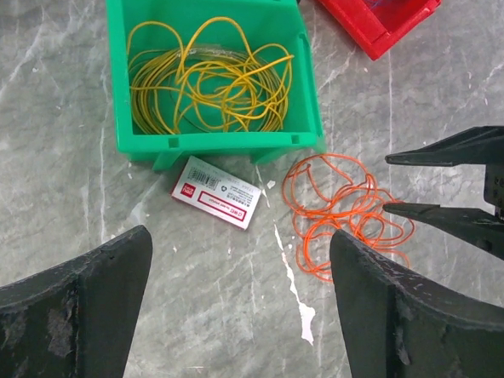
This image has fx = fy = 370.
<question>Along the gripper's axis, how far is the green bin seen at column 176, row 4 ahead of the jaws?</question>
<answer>Approx. 0.189 m.</answer>
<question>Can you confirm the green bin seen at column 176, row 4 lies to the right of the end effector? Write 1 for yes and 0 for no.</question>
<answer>0</answer>
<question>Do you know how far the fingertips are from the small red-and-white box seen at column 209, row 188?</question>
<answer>The gap is 0.161 m.</answer>
